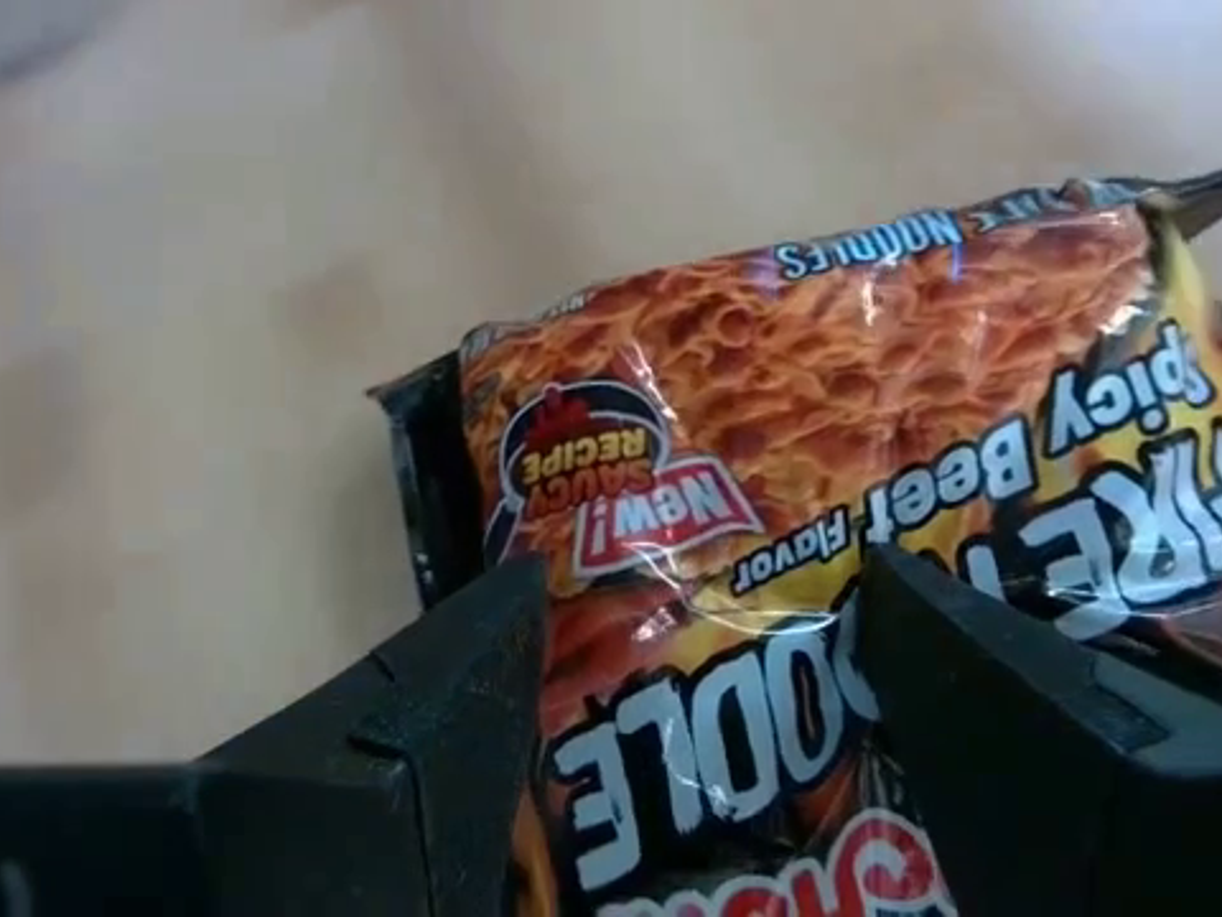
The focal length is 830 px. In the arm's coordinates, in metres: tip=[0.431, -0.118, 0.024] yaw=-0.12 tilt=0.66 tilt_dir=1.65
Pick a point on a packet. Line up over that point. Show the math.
Packet: at (907, 485)
Spot straight below the gripper: (724, 599)
Error right in the image ≈ 0.023 m
Error up in the image ≈ 0.012 m
Image right, in the arm's axes = (cos(yaw), sin(yaw)) = (cos(-0.12), sin(-0.12)) = (0.993, -0.120)
Image up, in the arm's axes = (-sin(yaw), cos(yaw)) = (0.120, 0.993)
Move = error right * image right + error up * image up = 0.023 * (0.993, -0.120) + 0.012 * (0.120, 0.993) = (0.024, 0.009) m
New position = tip + move = (0.431, -0.118) + (0.024, 0.009) = (0.455, -0.109) m
Length of the move = sqrt(0.024^2 + 0.009^2) = 0.026 m
Lined up before the move (within 0.02 m)? 0.026 >= 0.02, so no
